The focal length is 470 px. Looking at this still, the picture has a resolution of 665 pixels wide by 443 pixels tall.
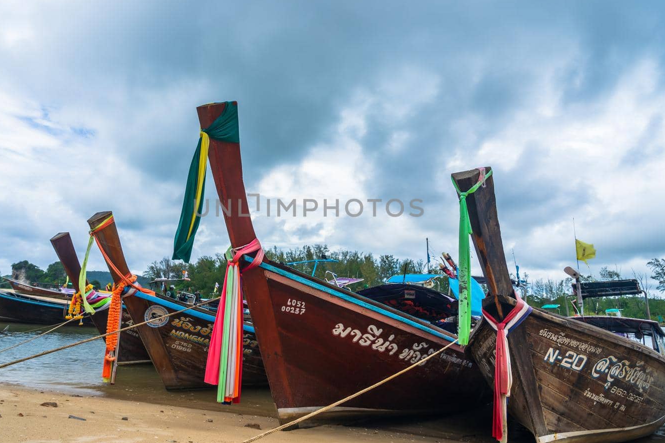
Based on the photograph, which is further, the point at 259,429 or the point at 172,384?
the point at 172,384

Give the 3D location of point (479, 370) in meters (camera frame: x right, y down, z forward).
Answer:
(2.36, 2.42, 7.78)

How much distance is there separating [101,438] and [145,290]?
14.0 ft

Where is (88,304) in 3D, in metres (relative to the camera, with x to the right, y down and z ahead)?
(-4.45, 1.52, 8.30)

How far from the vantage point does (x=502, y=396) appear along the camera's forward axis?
5263mm

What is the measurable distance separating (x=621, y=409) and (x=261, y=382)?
6.41 metres

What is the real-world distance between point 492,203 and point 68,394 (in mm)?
7527

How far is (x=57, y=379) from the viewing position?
964 centimetres

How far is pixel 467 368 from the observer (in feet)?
24.5

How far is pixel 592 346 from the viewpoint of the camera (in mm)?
5511

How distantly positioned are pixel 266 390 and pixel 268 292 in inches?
211

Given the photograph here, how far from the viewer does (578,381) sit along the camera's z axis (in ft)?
18.1

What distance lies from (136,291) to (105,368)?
1.83 meters

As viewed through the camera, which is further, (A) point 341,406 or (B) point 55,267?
(B) point 55,267

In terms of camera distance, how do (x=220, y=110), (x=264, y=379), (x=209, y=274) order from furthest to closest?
(x=209, y=274) → (x=264, y=379) → (x=220, y=110)

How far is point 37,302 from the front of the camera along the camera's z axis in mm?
20544

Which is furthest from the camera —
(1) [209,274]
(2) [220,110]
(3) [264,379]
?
(1) [209,274]

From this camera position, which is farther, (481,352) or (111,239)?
(111,239)

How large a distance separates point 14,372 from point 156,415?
20.1ft

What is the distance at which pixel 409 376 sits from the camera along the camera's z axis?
6648 millimetres

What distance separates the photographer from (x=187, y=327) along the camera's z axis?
8893 millimetres

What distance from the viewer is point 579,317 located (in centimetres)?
869

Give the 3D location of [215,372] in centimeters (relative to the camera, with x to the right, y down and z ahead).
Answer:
(-130, 168, 517)
